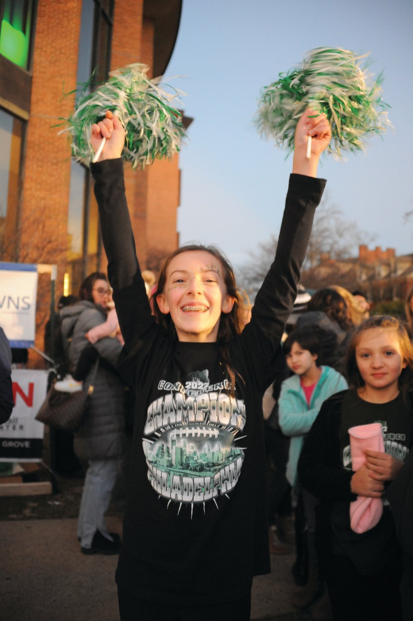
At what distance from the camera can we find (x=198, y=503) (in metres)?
1.78

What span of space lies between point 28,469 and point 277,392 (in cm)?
310

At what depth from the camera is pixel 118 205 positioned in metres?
1.93

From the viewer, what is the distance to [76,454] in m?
6.57

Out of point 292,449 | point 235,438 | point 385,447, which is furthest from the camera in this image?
point 292,449

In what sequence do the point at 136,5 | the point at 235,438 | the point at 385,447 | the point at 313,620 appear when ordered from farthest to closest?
the point at 136,5, the point at 313,620, the point at 385,447, the point at 235,438

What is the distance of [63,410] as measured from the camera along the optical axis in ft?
14.2

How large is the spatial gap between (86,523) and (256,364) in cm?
276

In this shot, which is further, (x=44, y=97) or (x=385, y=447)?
(x=44, y=97)

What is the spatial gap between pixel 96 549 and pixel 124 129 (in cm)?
320

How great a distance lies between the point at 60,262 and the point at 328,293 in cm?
696

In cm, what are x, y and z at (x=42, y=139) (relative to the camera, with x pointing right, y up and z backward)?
(-314, 327, -1066)

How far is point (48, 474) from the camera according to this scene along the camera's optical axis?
20.0ft

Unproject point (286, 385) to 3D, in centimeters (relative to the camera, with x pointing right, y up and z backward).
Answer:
(58, -55, -407)

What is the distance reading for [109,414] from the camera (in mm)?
4352

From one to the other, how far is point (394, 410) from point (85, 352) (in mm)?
2680

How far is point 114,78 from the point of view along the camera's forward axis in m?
2.04

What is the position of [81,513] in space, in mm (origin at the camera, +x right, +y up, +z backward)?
(-934, -1520, -4160)

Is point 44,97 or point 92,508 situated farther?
point 44,97

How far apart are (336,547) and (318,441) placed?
476 mm

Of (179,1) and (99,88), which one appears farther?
(179,1)

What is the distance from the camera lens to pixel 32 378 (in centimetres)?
555

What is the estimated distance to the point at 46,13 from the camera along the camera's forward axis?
401 inches
